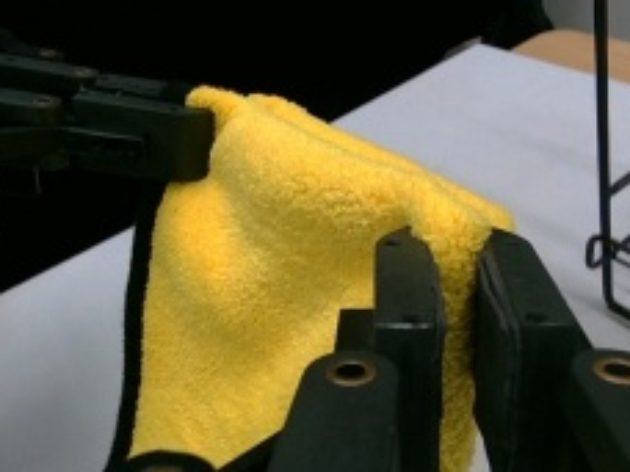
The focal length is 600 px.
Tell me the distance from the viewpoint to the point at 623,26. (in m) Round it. 1.45
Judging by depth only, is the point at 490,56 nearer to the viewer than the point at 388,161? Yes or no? no
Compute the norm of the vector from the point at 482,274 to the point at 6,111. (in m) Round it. 0.15
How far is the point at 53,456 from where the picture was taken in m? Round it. 0.30
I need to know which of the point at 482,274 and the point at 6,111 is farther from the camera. point at 6,111
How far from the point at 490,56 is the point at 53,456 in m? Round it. 0.44
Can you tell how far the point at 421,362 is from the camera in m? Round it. 0.08
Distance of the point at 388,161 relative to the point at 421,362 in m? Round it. 0.08
